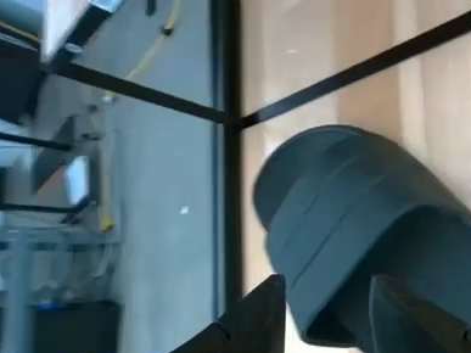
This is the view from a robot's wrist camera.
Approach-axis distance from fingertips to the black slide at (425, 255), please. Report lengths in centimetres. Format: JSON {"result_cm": 7.6}
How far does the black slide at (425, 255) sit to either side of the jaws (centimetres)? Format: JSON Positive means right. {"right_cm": 5.3}
